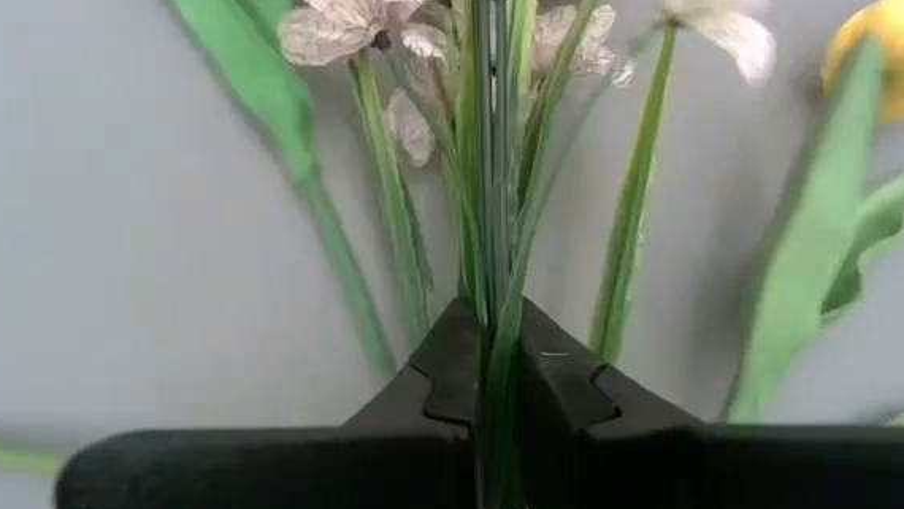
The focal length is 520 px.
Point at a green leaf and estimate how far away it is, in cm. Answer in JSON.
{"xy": [812, 237], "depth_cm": 12.7}
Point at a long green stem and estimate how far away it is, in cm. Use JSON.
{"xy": [630, 210], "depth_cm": 14.1}
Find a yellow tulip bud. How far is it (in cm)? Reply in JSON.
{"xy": [901, 18], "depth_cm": 12.8}
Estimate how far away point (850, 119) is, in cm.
13.0
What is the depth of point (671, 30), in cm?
15.5
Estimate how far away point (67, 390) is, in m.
0.120
